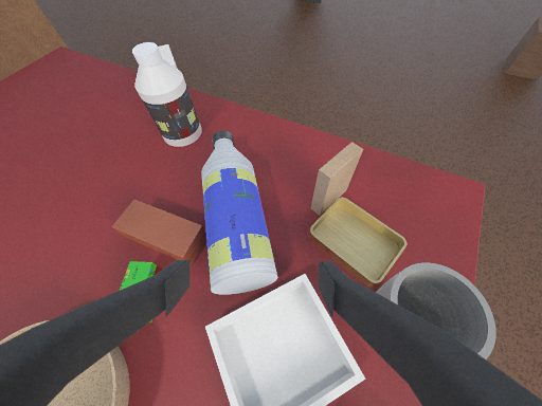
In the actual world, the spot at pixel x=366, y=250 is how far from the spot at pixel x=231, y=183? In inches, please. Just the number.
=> 7.0
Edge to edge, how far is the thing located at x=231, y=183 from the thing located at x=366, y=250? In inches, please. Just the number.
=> 2.0
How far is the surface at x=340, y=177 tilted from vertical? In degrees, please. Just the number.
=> 1
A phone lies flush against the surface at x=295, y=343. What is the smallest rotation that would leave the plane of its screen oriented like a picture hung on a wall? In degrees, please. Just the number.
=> 90
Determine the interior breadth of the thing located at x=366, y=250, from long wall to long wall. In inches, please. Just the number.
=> 2.5
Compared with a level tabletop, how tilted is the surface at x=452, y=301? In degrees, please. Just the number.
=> 88
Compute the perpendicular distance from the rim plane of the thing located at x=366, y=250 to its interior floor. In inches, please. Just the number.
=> 0.7
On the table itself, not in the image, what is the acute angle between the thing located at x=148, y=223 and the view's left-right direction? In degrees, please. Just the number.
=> 23
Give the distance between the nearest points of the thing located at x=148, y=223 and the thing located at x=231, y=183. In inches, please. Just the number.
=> 0.2
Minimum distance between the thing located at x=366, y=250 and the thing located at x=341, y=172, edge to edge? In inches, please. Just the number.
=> 0.2
